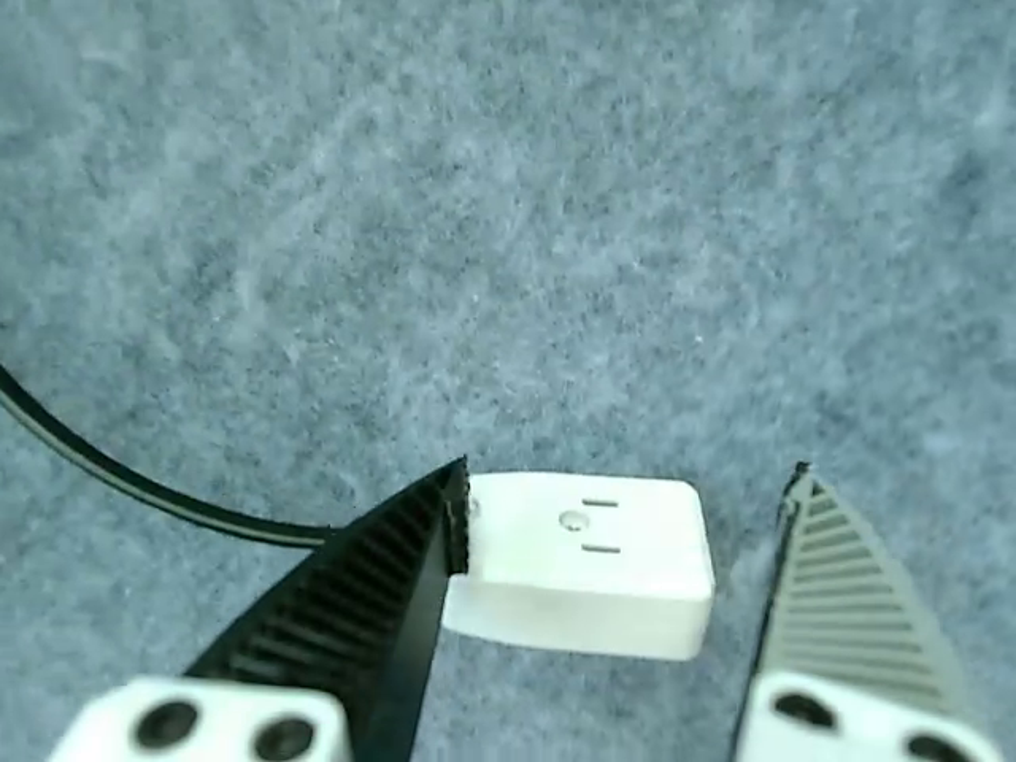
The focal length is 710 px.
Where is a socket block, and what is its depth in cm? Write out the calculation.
Location: (578, 564)
Endpoints: (574, 651), (590, 474)
Size in pixels = sqrt((590 - 574)^2 + (651 - 474)^2) = 178 px
Actual size ≈ 3.3 cm
Distance from the camera = focal length * actual size / size in pixels = 710 * 3.3 / 178 = 13.2 cm
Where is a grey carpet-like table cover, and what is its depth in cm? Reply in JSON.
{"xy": [477, 191], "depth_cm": 13.0}
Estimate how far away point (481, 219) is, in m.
0.132
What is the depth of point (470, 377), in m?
0.143
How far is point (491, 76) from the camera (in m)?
0.124
